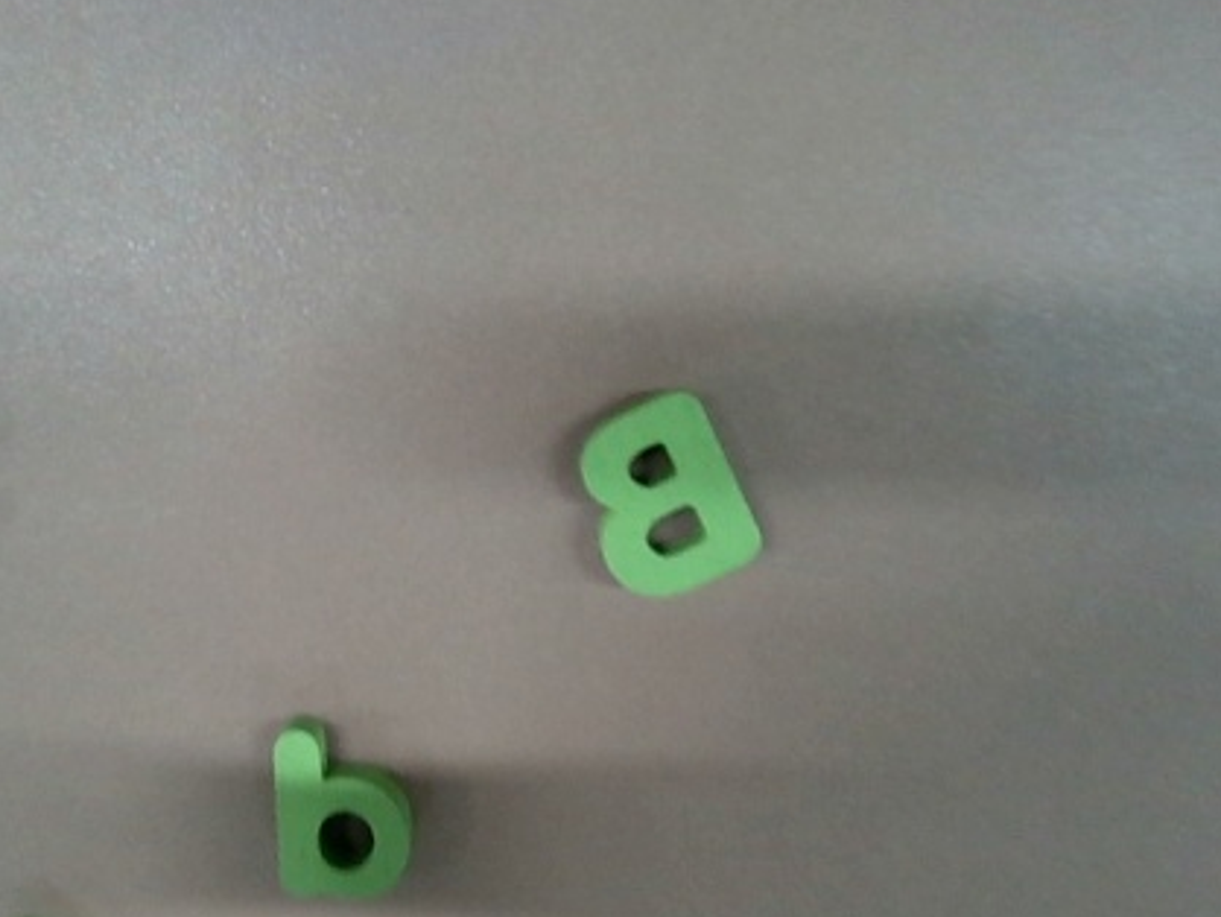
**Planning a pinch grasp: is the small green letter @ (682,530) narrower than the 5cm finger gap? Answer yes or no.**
Yes.

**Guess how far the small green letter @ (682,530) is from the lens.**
Around 19.4cm.

